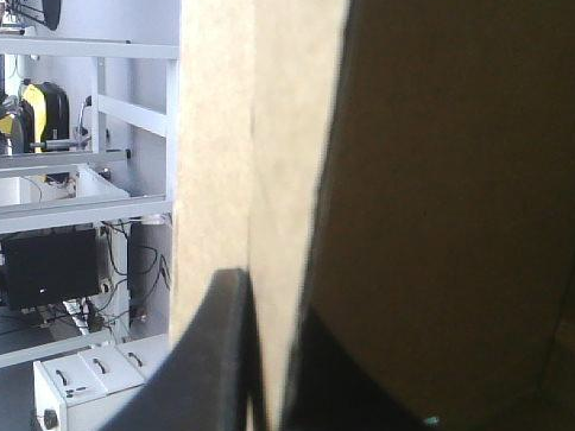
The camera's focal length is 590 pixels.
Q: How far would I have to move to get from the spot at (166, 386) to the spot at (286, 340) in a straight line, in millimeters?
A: roughly 21 mm
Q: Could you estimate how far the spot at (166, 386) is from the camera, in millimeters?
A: roughly 79 mm
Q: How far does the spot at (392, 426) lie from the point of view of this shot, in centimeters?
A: roughly 7 cm
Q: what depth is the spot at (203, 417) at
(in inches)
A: roughly 3 in
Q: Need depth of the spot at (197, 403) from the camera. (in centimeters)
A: roughly 8 cm
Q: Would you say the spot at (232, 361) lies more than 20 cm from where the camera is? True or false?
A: false
